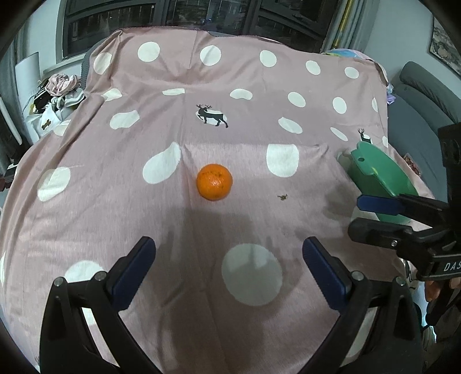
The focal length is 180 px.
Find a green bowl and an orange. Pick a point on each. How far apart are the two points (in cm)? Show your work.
Green bowl: at (373, 172), depth ≈ 20.9 cm
Orange: at (213, 178), depth ≈ 19.7 cm
Offset across the image ≈ 24.2 cm
Depth offset = 20.9 - 19.7 = 1.2 cm
Distance = √(offset across the image² + depth offset²) = √(24.2² + 1.2²) = 24.2 cm
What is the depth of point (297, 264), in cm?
17.9
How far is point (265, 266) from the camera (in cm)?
17.3
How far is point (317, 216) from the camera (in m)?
0.230
